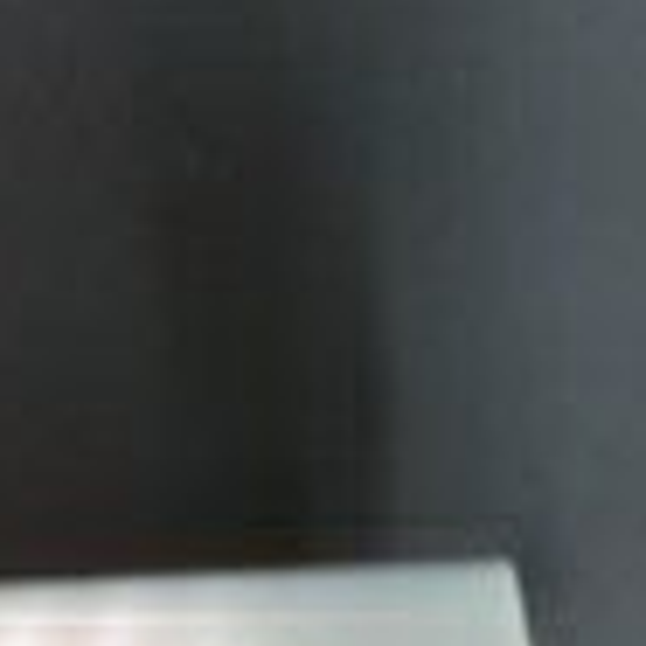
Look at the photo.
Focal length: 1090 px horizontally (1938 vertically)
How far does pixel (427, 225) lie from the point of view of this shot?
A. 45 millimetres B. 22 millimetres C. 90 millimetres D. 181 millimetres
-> C
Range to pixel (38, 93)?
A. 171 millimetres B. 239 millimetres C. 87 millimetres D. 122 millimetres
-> C
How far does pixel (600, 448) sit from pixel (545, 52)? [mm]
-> 20 millimetres
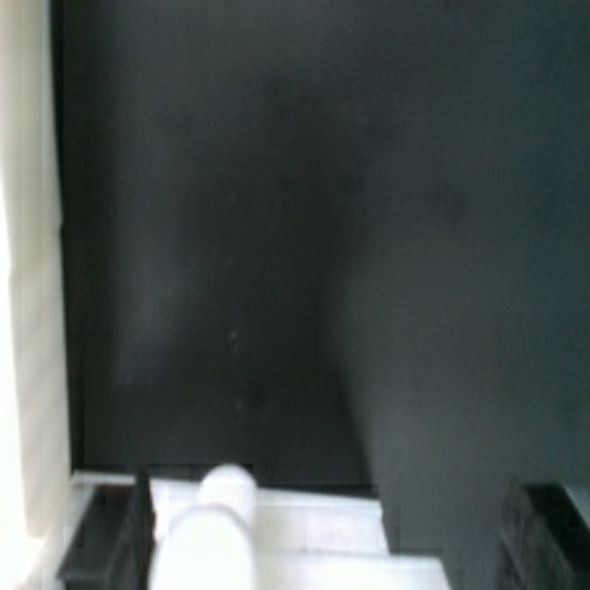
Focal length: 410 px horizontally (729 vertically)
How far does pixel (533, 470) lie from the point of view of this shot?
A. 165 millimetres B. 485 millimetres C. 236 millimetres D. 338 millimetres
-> A
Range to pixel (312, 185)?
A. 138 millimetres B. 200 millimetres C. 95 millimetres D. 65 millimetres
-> A
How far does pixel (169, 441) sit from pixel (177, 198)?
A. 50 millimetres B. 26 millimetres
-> A
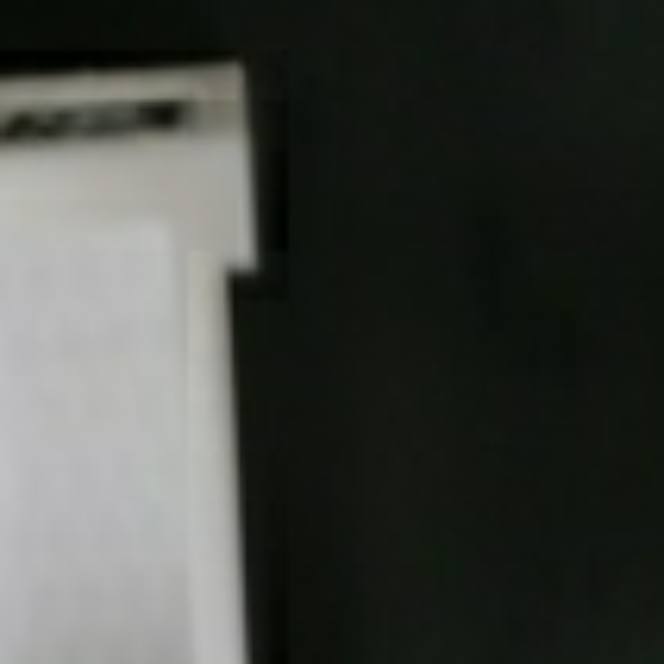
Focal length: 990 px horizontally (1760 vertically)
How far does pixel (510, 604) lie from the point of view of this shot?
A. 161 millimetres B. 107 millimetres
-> A
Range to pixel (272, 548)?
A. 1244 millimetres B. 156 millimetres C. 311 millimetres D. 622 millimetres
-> B
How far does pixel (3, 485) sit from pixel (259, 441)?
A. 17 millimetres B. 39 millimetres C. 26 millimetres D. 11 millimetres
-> B
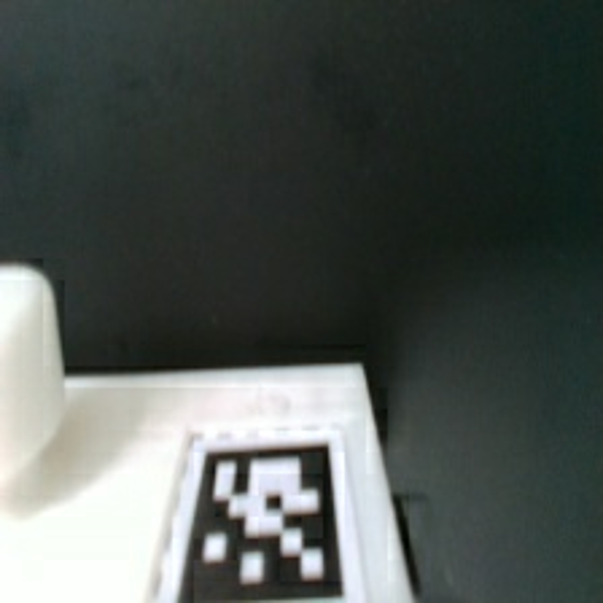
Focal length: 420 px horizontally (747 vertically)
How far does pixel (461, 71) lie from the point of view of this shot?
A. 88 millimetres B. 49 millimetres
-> A
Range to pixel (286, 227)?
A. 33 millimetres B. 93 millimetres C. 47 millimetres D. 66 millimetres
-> B
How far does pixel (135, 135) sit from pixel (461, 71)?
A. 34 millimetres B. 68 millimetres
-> B
